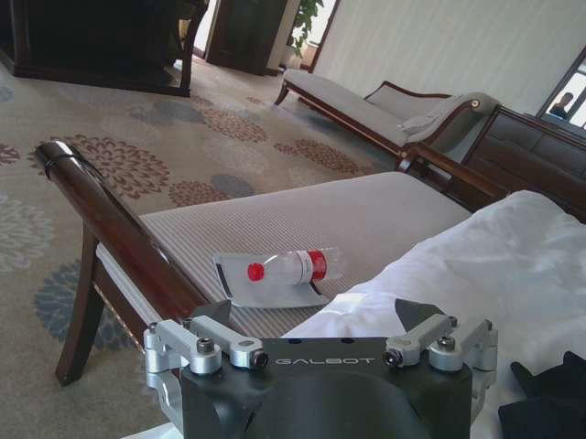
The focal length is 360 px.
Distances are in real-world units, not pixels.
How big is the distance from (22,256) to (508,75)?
354.2 centimetres

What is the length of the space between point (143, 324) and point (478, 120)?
10.077 ft

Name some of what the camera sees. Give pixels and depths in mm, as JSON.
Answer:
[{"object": "T-shirt", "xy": [548, 402], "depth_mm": 354}]

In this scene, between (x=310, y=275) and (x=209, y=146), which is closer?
(x=310, y=275)

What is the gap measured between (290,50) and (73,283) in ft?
16.183

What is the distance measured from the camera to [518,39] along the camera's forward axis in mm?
2939

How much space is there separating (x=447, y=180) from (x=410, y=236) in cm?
237.8

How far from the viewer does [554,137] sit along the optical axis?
2538 mm

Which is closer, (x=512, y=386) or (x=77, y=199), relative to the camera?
(x=512, y=386)

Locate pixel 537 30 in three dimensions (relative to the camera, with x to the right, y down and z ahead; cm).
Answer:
(194.3, -154.3, 286.0)

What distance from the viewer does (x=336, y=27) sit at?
12.706ft

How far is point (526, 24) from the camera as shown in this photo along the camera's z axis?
289.7 cm

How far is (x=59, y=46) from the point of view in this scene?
7.114 feet

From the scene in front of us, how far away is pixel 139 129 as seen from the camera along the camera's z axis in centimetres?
204.4

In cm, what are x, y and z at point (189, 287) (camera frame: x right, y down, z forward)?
(-12.1, 7.5, 42.4)

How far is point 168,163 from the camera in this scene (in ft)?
6.086

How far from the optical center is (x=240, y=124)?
108.27 inches

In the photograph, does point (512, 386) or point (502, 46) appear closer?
point (512, 386)
